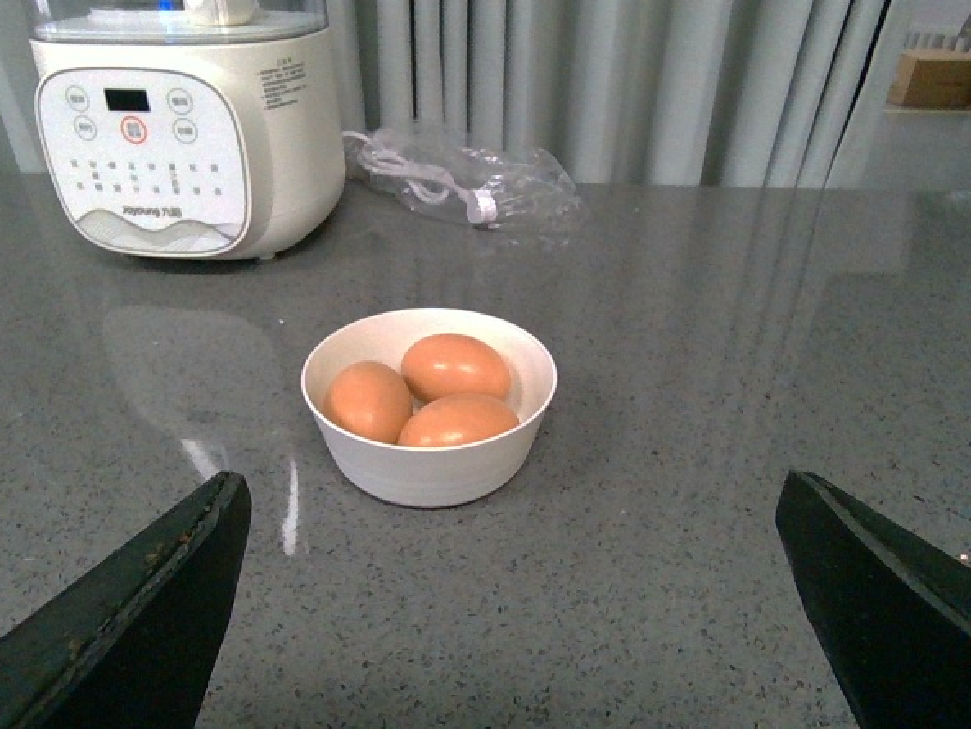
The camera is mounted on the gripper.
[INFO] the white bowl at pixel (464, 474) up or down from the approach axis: down
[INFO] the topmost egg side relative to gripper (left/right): left
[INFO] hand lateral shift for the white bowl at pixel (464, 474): left: 0.2 centimeters
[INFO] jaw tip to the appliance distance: 41.5 centimeters
